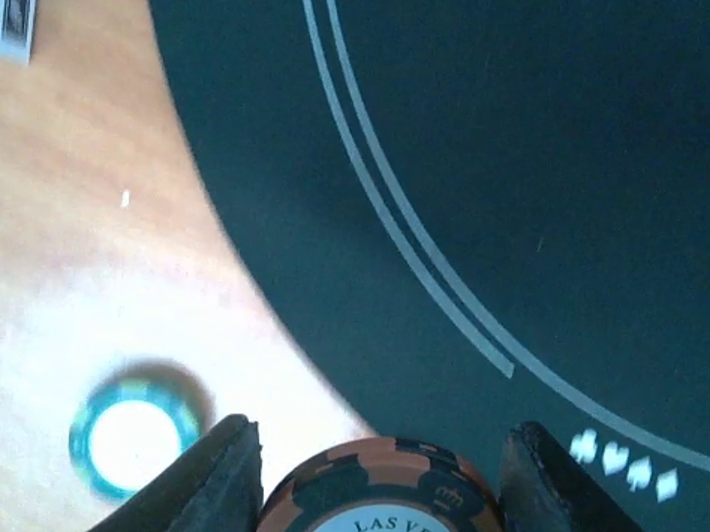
Q: So how far away from us is the spot at pixel column 174, row 315 in this picture (metres)?
A: Approximately 0.187 metres.
Q: How far into the scene is the spot at pixel column 572, row 206, counting from the camera (metres)?
A: Approximately 0.180 metres.
Q: What is the distance between the spot at pixel column 174, row 315 and the spot at pixel column 213, row 381, measured point to point (metres)?
A: Approximately 0.024 metres.
Q: camera to the spot at pixel column 638, row 381 distance pls
Answer in metres.
A: Approximately 0.189 metres.
Q: Find the distance between the spot at pixel column 138, row 469 and the camera. Answer in metres.
A: Approximately 0.184 metres.
Q: Along the viewing direction, how far away is the spot at pixel column 465, row 439 (metres)?
A: Approximately 0.192 metres.
Q: Depth estimate for the spot at pixel column 610, row 469, please. Answer in metres.
A: Approximately 0.194 metres.
Q: distance camera the spot at pixel column 213, row 381
Answer in metres.
A: Approximately 0.190 metres.
